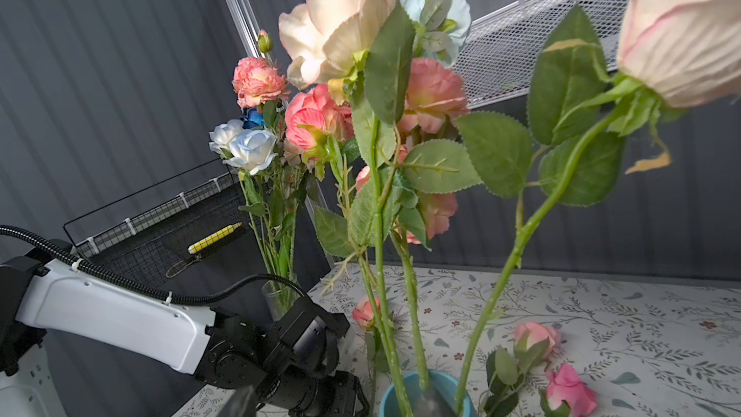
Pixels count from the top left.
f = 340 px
[request] If the green leaf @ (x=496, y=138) tows the flower @ (x=731, y=25) behind it, which way is the pair heading in the image, left or right?
[A] left
[B] right
[reply] [A]
[request] After a left-right flip of the picture, where would the flower @ (x=731, y=25) sit relative to the green leaf: right or left?
[A] left
[B] right
[reply] [A]
[request] In a depth map coloured red for near and blue for far, would the green leaf be bluer than the flower @ (x=731, y=25)?
[A] no
[B] yes
[reply] [B]
[request] If a sonar at the camera pinged, whose echo would come back last, the green leaf or the flower @ (x=731, y=25)?
[A] the green leaf
[B] the flower
[reply] [A]
